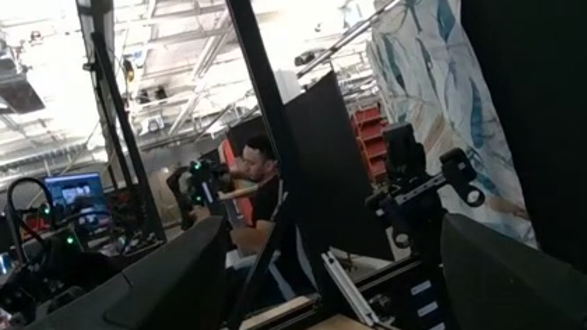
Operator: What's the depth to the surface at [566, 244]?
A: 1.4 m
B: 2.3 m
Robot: B
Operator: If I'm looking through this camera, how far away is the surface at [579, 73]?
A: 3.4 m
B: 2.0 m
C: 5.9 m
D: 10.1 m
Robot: B
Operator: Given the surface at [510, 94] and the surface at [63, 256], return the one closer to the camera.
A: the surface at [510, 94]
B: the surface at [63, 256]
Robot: B
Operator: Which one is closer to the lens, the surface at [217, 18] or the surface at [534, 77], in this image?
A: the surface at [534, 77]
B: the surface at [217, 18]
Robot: A
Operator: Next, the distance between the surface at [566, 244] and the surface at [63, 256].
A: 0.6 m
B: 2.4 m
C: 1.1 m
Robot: B
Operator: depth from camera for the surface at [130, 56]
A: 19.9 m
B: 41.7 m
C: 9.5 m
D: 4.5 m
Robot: D
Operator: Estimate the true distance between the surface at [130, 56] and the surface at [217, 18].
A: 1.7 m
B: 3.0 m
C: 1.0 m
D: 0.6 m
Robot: C
